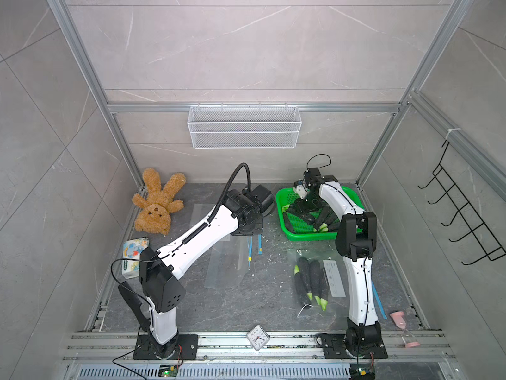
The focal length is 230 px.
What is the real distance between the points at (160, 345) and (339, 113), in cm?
105.7
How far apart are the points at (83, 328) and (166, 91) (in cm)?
93.2
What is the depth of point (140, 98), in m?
0.917
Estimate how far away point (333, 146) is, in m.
1.099
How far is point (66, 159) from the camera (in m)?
0.746
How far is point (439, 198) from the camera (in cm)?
77.6
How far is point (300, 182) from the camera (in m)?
1.010
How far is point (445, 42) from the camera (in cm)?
75.6
